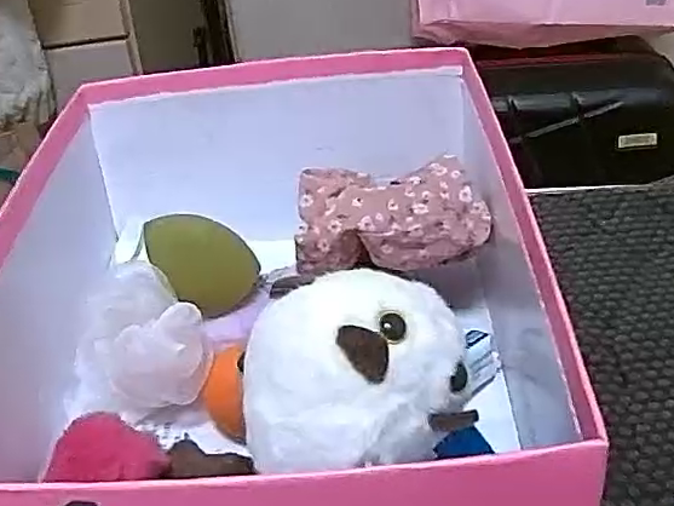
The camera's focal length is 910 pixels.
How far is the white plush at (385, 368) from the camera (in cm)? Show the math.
True size ≈ 6.9 cm
Edges: (244, 373), (463, 366)
Size in the image = √((463 - 244)² + (373 - 366)²) = 219 px
Distance from the camera = focal length · true size / size in the image = 910 · 6.9 / 219 = 28.7 cm
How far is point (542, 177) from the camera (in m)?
1.020
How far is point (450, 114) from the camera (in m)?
0.456
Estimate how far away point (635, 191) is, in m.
0.524
